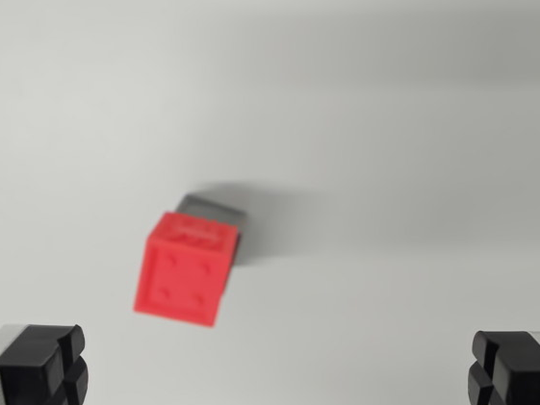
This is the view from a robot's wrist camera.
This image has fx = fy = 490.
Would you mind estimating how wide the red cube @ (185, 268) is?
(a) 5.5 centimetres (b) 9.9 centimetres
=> a
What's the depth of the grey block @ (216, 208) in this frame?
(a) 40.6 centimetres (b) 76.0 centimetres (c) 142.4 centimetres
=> a
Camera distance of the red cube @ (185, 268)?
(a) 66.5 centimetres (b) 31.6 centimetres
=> b
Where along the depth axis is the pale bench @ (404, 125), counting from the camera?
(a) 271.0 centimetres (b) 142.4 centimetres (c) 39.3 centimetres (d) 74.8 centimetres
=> c
